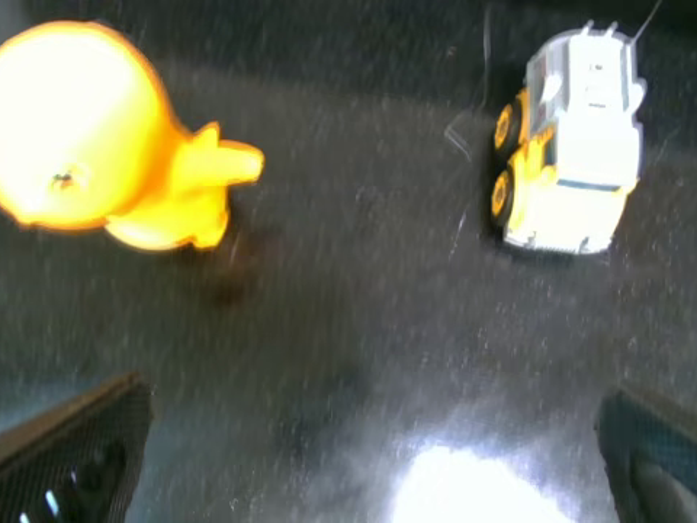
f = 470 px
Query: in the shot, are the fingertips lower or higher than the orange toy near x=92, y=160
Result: lower
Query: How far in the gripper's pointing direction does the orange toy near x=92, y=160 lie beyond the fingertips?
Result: about 7.9 cm
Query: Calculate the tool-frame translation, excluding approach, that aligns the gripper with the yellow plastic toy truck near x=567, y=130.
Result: right by 9.6 cm; up by 3.1 cm
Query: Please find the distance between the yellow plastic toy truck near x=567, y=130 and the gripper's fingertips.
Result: about 19.5 cm
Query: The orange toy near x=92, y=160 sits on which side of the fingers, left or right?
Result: left
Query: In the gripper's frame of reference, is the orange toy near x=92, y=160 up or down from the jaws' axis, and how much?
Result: up by 3.5 cm
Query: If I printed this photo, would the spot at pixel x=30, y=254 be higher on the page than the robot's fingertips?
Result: yes
